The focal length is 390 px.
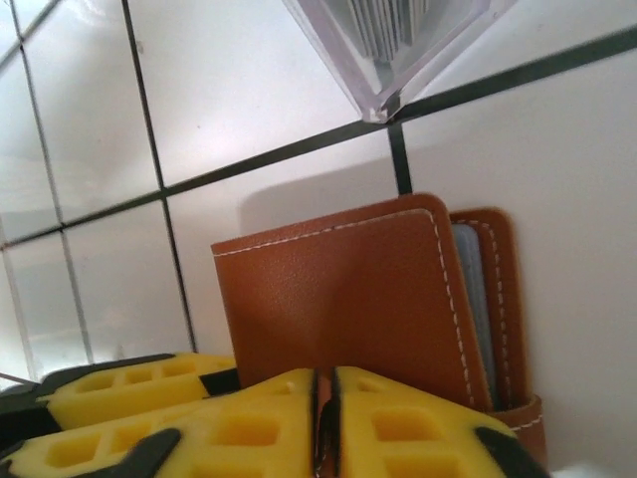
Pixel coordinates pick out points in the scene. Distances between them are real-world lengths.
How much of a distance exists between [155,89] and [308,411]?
0.131 meters

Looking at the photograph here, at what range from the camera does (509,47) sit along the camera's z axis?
0.079m

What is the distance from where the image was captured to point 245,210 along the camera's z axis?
130 millimetres

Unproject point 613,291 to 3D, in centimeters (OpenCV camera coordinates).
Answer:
(5.7, 0.9, 7.5)

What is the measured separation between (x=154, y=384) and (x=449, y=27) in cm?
12.3

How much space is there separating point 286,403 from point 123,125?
0.143 metres

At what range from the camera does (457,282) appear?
7.6 cm

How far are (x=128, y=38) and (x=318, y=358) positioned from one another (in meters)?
0.143

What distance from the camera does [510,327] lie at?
0.084 meters

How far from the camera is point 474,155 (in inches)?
3.38

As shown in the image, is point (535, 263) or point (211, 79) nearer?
point (535, 263)

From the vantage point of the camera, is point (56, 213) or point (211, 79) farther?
point (56, 213)

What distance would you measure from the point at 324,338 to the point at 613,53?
8.1cm

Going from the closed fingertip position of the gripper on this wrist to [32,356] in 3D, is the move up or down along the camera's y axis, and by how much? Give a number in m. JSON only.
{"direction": "down", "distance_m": 0.045}

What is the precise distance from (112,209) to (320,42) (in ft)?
0.417

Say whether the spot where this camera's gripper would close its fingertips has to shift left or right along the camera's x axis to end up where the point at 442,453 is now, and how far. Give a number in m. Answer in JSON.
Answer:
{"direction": "right", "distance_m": 0.016}

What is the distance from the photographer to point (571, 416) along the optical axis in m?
0.082

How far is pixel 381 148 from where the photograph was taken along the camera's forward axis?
0.098m

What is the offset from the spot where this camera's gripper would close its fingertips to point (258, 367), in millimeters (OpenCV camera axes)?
(-19, 2, 21)

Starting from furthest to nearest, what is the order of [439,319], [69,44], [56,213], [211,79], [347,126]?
[56,213]
[69,44]
[211,79]
[347,126]
[439,319]

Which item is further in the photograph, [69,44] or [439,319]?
[69,44]

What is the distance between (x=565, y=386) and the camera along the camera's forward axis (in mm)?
82

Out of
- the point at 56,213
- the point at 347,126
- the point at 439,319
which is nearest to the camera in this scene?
the point at 439,319

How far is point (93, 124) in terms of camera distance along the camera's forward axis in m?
0.179

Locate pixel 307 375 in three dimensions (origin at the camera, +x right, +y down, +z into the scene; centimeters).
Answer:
(-0.2, 2.9, 8.5)

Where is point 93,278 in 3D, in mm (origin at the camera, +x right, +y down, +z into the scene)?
(-116, 18, 202)

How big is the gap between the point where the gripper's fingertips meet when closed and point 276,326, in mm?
22
